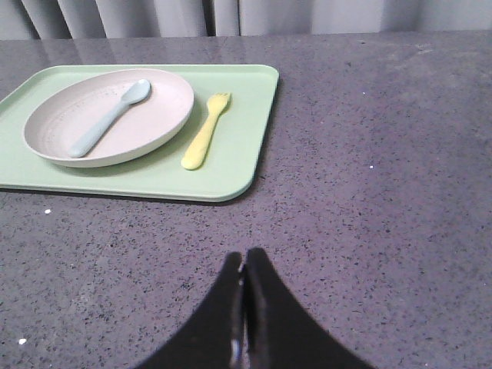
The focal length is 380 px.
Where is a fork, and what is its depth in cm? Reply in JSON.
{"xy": [194, 157], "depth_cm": 39.9}
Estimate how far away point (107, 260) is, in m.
0.318
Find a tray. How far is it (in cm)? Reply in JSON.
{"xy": [156, 174], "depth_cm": 39.1}
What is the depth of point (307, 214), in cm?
33.3
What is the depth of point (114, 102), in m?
0.506
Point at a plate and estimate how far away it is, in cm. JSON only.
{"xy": [69, 113], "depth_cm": 49.0}
